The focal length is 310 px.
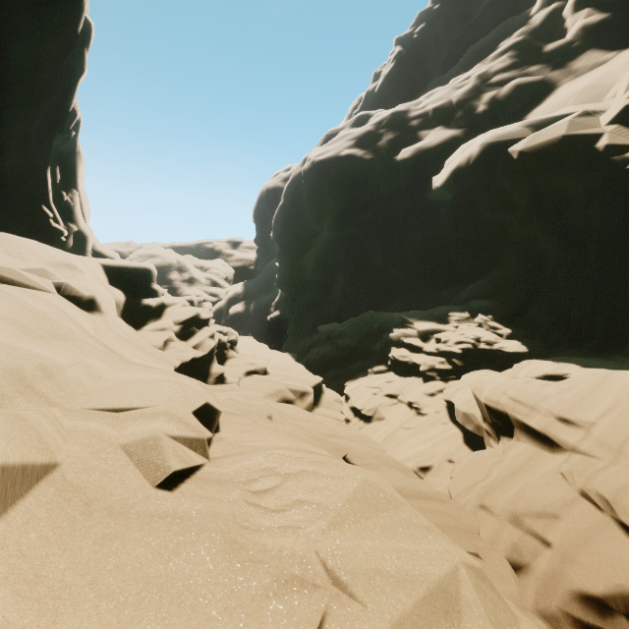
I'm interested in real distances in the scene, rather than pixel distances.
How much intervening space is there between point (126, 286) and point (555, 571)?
38.6ft

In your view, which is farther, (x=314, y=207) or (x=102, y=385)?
(x=314, y=207)

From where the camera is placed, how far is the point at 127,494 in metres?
1.69

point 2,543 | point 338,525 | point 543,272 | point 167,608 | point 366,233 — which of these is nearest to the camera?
point 2,543

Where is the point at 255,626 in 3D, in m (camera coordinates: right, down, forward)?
(-0.22, 1.17, 1.18)

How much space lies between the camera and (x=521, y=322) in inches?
736

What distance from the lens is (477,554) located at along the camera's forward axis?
4.70m

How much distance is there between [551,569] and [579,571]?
0.47 metres

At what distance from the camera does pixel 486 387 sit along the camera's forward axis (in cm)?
1140

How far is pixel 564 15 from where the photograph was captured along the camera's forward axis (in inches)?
1233

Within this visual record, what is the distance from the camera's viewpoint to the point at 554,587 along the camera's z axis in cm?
605

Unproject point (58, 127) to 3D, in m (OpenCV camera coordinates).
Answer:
(-13.42, -9.81, 16.48)

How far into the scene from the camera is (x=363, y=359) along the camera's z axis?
24.9 m

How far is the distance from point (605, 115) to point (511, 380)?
17960mm

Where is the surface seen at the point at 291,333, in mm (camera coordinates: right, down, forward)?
(-3660, 3037, 49844)

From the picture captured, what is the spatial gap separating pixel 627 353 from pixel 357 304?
24.3m

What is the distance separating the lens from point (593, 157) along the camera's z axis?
16266mm

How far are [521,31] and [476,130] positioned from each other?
15.7 meters

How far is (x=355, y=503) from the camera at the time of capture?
2.23 meters

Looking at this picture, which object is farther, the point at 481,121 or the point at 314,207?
the point at 314,207

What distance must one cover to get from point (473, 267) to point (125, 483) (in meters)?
27.5

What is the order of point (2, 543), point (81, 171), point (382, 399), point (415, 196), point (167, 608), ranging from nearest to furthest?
point (2, 543) → point (167, 608) → point (382, 399) → point (81, 171) → point (415, 196)

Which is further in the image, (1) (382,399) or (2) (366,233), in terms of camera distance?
(2) (366,233)
